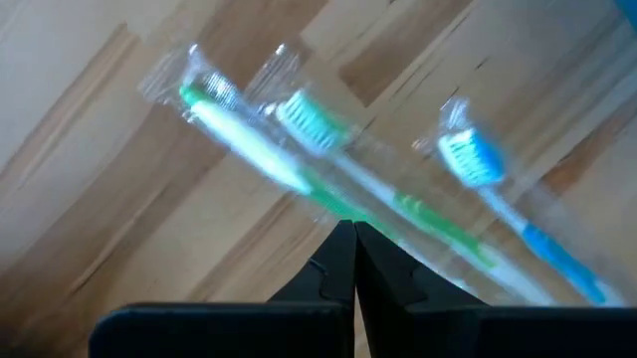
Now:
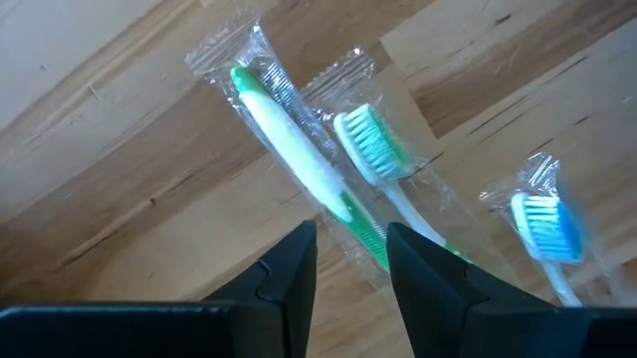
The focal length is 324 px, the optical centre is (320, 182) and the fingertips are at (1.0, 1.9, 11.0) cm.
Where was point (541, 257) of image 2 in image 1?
[475, 184]
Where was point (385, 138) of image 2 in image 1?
[320, 116]
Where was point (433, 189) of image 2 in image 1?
[375, 149]
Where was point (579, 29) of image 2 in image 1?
out of view
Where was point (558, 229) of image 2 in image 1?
[480, 156]
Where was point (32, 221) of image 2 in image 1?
[35, 261]
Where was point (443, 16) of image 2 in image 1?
[347, 4]
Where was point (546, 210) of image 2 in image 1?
[466, 143]
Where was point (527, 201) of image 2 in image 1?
[449, 140]
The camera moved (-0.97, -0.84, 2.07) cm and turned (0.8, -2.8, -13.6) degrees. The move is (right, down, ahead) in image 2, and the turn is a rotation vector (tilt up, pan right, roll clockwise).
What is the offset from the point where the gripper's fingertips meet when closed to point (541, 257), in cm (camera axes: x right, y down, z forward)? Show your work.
Match in image 1: (475, 184)
Lens distortion: small
With the camera's turn undone = (475, 184) rotated by (-0.8, 2.8, 13.6) degrees = (489, 228)
Disparity in x = 489 - 541 = -52 px
Pixels from centre = 489 - 320 = 169 px
Depth = (focal length * move right - pixels from centre * move ahead) / disparity = (324 * (-0.97) - 169 * 2.07) / (-52) = (-314.28 - 349.83) / (-52) = -664.11 / (-52) = 12.8 cm
Right of the camera ≈ 8.9 cm
Down from the camera ≈ 3.0 cm
From the fingertips = (right, down, depth) - fingertips = (8.9, 3.0, 12.8) - (1.0, 1.9, 11.0) = (7.9, 1.1, 1.8) cm
Between the fingers? no
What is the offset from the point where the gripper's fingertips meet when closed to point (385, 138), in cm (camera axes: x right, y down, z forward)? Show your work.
Match in image 1: (320, 116)
Lens distortion: small
With the camera's turn undone = (320, 116) rotated by (-0.8, 2.8, 13.6) degrees = (351, 124)
Disparity in x = 351 - 385 = -34 px
Pixels from centre = 351 - 320 = 31 px
Depth = (focal length * move right - pixels from centre * move ahead) / disparity = (324 * (-0.97) - 31 * 2.07) / (-34) = (-314.28 - 64.17) / (-34) = -378.45 / (-34) = 11.1 cm
Right of the camera = (x - centre x) * depth / focal length = (385 - 320) * 11.1 / 324 = 2.2 cm
Down from the camera = (y - centre y) * depth / focal length = (138 - 182) * 11.1 / 324 = -1.5 cm
From the fingertips = (right, down, depth) - fingertips = (2.2, -1.5, 11.1) - (1.0, 1.9, 11.0) = (1.2, -3.4, 0.1) cm
Between the fingers? no
